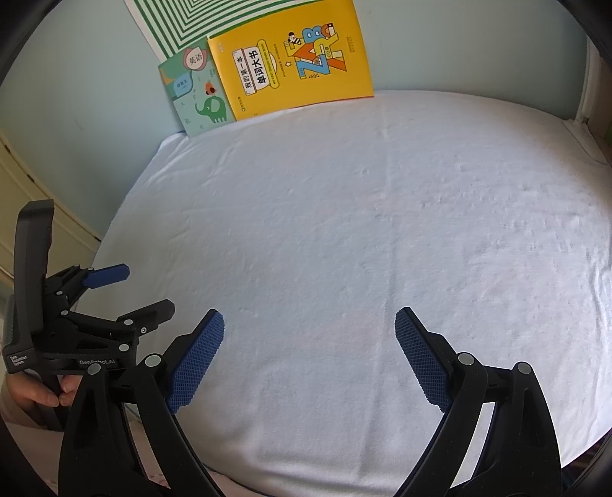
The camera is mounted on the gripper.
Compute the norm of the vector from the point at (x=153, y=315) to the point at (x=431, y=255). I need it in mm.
254

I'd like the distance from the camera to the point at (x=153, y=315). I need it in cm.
14.4

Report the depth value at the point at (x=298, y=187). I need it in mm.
314

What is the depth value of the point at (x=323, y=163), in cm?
32.6

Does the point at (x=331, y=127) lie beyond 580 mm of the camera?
No.

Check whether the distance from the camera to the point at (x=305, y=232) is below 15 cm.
No.

